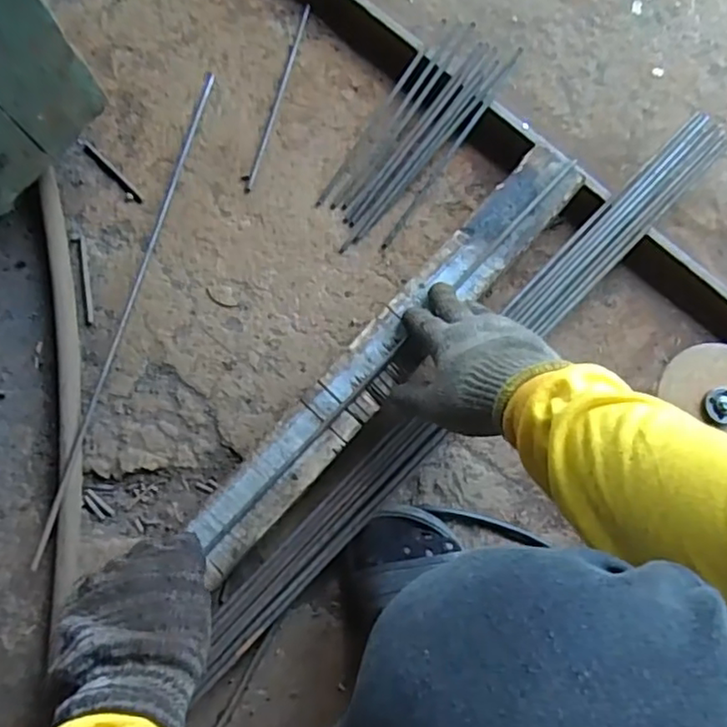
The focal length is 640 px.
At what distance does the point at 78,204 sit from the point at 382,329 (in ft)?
1.110

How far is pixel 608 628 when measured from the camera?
16.3cm

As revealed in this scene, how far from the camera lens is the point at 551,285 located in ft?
1.961

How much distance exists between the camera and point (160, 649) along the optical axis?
0.412 m

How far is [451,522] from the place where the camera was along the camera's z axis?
0.585 meters

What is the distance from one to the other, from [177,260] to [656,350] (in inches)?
18.76

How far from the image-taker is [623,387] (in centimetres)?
38.9

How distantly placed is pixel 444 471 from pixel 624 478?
0.287 metres

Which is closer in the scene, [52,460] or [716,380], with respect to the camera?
[716,380]

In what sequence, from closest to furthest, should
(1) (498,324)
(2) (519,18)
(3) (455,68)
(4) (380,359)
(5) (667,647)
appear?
1. (5) (667,647)
2. (1) (498,324)
3. (4) (380,359)
4. (3) (455,68)
5. (2) (519,18)

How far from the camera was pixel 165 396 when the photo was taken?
2.001ft

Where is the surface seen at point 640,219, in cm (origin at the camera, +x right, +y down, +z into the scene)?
(26.4, -13.8, 60.8)

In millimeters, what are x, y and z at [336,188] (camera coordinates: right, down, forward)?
(-27, -179, 649)

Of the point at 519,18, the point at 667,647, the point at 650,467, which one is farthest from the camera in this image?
the point at 519,18

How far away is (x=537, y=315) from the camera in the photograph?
0.593m

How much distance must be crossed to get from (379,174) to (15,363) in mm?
399

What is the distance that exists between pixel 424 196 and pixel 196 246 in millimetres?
235

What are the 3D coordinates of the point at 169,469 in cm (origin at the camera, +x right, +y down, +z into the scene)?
(-18.1, 9.9, 59.5)

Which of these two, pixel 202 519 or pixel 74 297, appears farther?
pixel 74 297

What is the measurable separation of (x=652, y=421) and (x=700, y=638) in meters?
0.184

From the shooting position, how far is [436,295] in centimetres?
55.5

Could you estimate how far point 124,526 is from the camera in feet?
1.925

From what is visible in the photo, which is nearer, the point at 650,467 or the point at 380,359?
the point at 650,467
